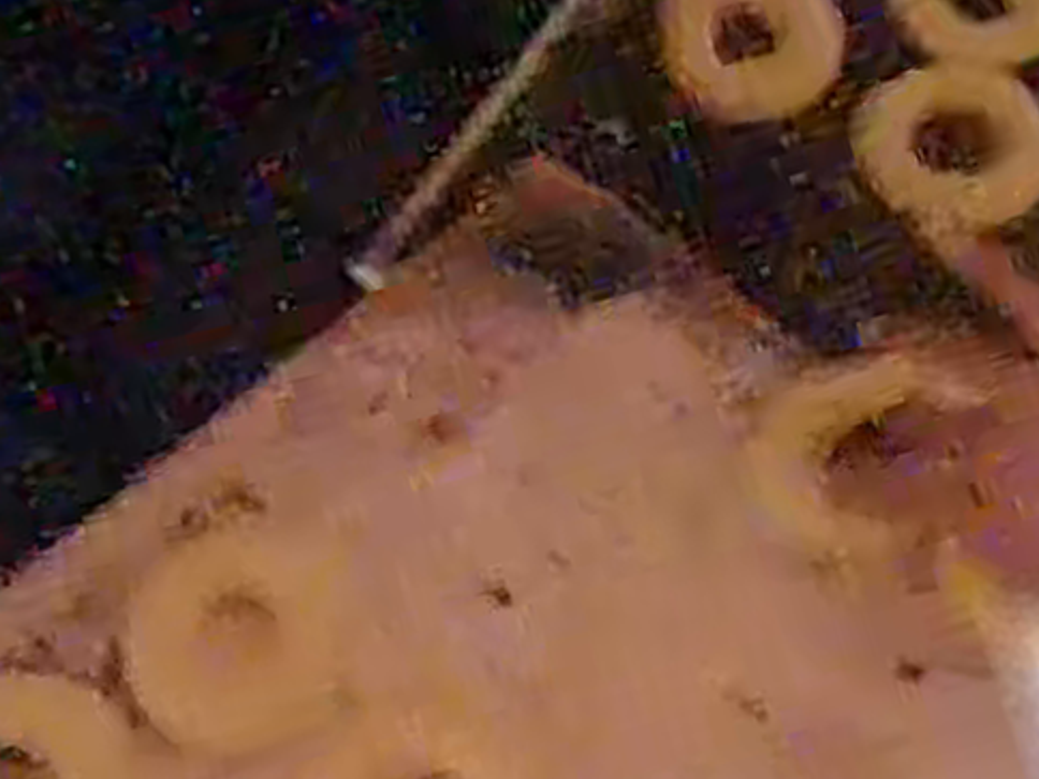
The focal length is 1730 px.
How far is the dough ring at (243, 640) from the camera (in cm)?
65.1
